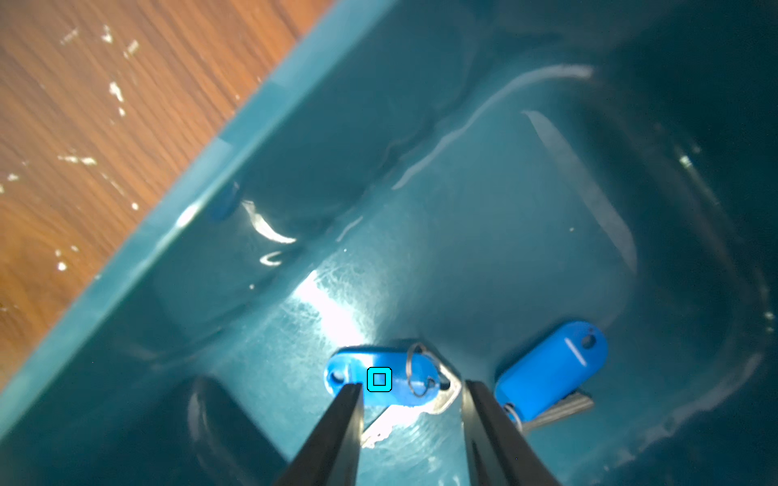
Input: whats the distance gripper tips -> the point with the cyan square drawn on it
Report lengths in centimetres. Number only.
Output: 2.4
